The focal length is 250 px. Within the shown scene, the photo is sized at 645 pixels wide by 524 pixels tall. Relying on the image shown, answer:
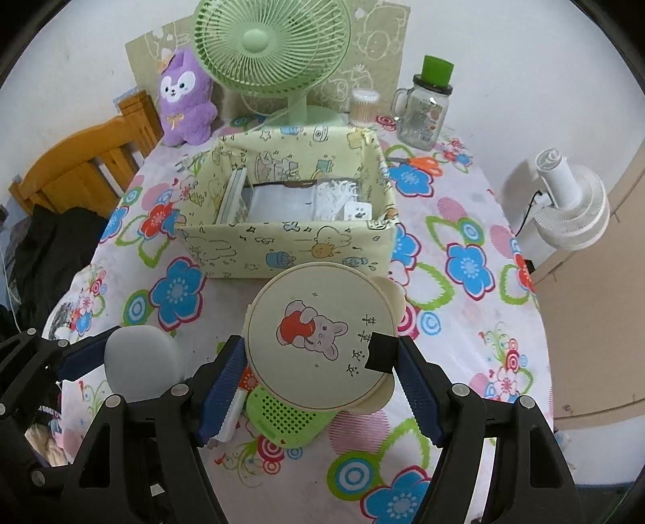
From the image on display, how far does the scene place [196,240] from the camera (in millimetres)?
202

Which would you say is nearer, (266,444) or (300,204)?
(266,444)

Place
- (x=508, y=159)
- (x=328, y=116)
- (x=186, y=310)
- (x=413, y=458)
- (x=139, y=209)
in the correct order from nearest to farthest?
(x=413, y=458) → (x=186, y=310) → (x=139, y=209) → (x=328, y=116) → (x=508, y=159)

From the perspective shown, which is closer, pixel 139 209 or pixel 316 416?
pixel 316 416

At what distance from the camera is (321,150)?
0.916 ft

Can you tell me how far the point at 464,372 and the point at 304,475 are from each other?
0.647 ft

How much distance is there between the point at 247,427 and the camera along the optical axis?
0.20 metres

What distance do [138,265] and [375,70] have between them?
56.4 cm

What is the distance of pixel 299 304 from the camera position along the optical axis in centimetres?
11.8

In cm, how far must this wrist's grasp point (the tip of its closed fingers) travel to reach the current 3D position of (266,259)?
12.5

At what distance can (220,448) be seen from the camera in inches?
7.44

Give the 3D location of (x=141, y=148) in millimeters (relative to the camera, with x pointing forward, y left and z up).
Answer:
(448, 458, 326)

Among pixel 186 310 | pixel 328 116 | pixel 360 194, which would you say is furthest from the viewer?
pixel 328 116

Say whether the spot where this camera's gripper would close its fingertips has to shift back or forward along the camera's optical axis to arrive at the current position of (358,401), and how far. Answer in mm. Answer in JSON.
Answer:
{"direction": "back", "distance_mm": 27}

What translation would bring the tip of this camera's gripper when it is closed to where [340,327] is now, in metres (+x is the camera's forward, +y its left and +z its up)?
(-0.016, -0.008, 0.013)

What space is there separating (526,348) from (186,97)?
0.69 metres

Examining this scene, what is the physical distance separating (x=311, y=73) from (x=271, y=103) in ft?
0.83

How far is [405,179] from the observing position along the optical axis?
0.36 meters

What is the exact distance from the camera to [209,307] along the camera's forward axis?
0.848 ft

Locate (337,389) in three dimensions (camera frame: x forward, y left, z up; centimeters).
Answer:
(10.4, -0.8, -5.2)

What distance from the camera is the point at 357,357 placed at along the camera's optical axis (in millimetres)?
108

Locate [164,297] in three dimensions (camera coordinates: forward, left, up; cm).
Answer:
(26.2, 19.3, -2.7)

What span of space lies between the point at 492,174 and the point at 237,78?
73.5 centimetres

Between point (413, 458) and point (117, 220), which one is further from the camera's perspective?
point (117, 220)

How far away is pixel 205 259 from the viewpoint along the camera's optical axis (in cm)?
23.2

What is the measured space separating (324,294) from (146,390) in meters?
0.10

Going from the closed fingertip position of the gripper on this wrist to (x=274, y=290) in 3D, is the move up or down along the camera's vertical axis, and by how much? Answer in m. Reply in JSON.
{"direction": "up", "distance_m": 0.029}
